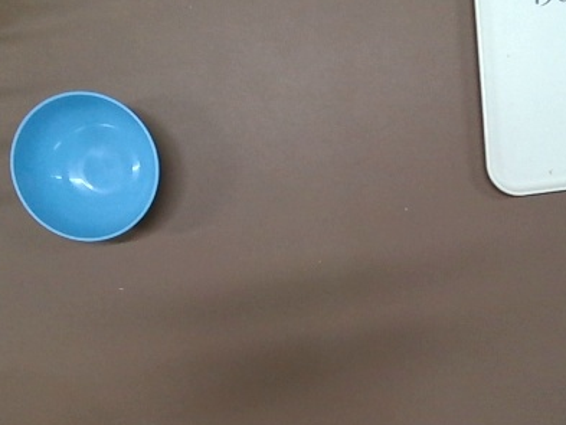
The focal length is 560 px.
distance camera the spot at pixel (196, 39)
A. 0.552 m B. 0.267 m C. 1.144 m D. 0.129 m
A
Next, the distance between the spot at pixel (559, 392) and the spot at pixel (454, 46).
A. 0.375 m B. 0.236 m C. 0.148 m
A
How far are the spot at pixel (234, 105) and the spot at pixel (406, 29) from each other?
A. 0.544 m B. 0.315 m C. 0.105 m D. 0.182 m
D
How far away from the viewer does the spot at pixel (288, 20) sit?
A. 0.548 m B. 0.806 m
A
